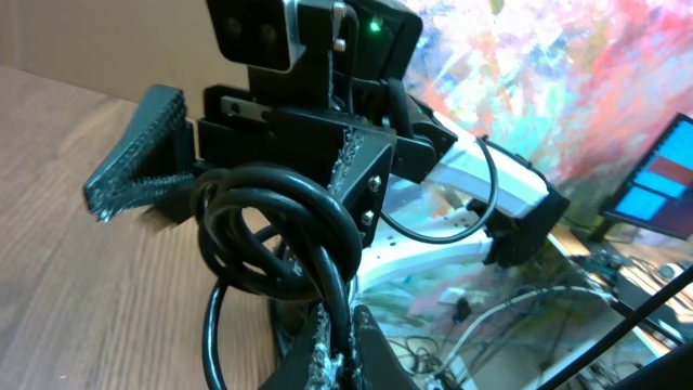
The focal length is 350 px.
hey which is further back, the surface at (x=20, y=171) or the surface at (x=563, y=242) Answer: the surface at (x=563, y=242)
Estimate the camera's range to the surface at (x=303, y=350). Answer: 67 mm
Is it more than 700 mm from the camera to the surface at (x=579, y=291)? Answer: yes
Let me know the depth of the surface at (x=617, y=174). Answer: 1256 mm
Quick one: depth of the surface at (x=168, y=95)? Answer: 188 mm
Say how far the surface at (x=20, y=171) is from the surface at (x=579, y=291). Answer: 1422 mm
